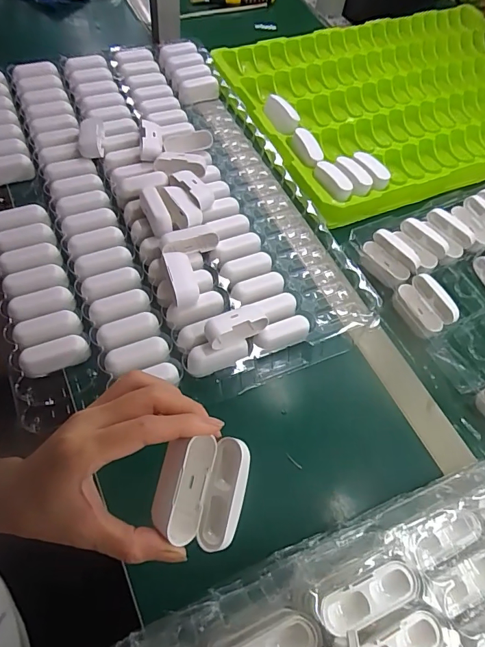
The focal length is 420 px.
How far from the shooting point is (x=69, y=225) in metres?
0.481

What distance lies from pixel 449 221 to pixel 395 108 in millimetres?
247

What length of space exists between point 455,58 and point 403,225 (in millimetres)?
454

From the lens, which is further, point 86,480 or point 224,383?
point 224,383

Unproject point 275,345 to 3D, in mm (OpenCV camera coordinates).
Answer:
(33, 23, 432)

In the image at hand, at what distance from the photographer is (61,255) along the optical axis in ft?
1.533

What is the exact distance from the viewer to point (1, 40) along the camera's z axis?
0.769 metres

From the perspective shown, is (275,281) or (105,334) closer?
(105,334)

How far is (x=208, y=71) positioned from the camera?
25.68 inches

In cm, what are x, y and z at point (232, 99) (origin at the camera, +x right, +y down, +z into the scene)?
(-1.6, -34.6, 65.0)

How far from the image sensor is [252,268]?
1.566ft

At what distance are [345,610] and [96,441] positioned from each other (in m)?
0.192

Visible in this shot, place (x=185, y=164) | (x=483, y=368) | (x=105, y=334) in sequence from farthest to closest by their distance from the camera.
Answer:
(x=185, y=164), (x=483, y=368), (x=105, y=334)

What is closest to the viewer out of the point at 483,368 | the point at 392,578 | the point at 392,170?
the point at 392,578

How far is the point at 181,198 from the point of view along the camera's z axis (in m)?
0.492

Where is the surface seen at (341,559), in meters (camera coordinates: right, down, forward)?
(0.066, 0.158, 0.280)

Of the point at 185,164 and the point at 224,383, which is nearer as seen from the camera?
the point at 224,383

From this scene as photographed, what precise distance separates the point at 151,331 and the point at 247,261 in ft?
0.453

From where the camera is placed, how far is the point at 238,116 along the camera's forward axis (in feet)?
2.122

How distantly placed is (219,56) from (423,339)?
56.0 cm

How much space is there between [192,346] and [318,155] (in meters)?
0.341

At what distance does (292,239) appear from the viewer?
53.3 centimetres

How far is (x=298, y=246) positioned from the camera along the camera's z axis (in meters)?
0.528
